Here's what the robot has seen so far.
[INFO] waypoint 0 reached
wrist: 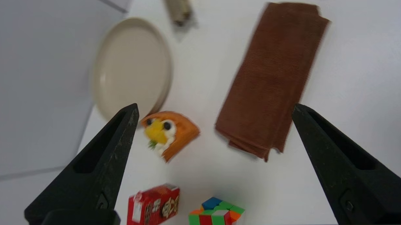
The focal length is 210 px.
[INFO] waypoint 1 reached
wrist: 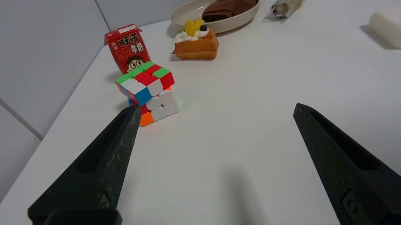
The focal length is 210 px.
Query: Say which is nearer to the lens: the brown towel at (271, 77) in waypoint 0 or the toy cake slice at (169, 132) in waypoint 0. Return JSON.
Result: {"value": "brown towel"}
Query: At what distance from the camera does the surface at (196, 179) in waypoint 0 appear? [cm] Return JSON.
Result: {"value_cm": 35.3}
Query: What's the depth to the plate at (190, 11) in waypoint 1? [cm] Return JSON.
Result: {"value_cm": 56.7}
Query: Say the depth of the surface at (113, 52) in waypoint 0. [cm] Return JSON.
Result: {"value_cm": 46.7}
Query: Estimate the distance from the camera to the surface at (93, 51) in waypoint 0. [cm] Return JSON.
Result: {"value_cm": 46.9}
